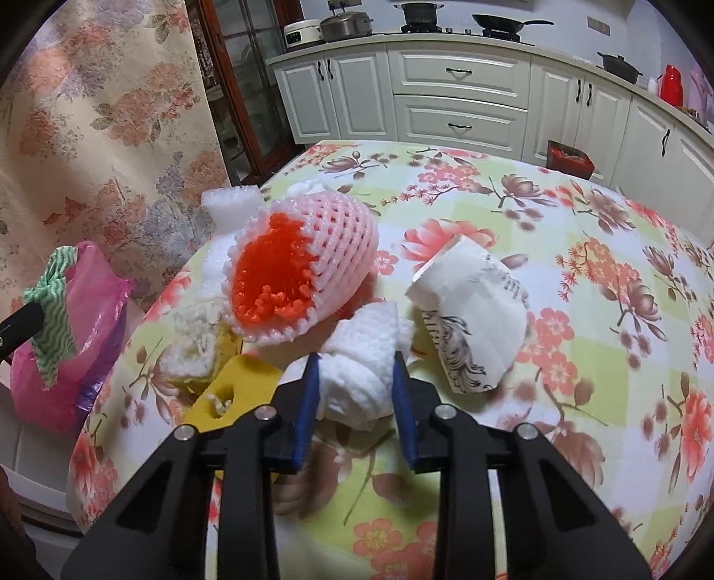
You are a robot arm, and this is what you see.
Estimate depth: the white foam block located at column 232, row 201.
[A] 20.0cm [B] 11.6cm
A

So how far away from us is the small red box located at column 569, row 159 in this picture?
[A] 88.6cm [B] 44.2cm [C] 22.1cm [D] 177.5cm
A

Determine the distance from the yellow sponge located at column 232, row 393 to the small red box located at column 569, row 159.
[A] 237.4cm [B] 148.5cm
B

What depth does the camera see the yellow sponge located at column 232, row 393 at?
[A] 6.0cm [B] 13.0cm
B

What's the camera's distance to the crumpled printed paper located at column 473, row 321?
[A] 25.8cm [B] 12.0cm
B

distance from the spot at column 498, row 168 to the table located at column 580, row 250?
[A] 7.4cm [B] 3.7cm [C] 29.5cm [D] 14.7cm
D

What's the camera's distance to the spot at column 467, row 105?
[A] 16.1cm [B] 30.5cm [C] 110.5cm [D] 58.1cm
C

